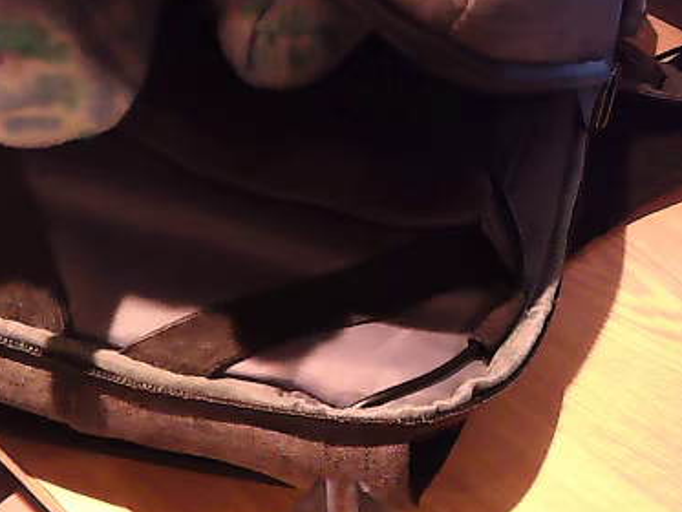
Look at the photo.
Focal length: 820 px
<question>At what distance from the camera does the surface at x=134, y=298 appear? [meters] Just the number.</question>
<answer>0.275</answer>
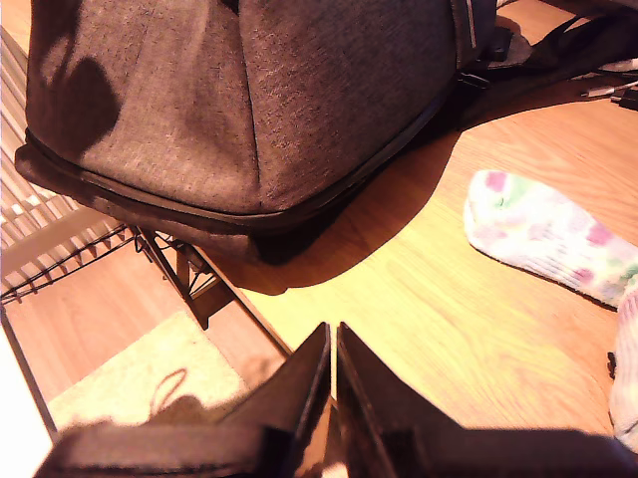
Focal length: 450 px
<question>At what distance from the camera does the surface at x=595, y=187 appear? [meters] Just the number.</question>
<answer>0.382</answer>
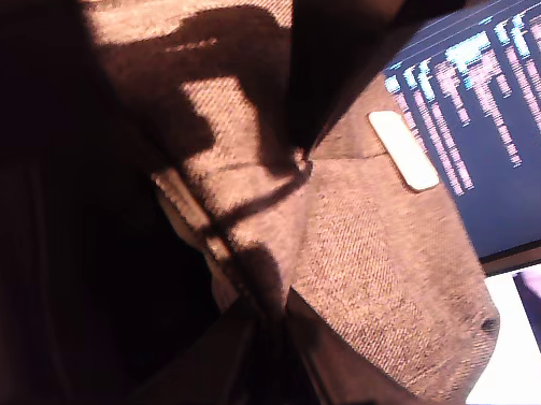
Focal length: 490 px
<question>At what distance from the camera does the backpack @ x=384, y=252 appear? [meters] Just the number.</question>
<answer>0.172</answer>
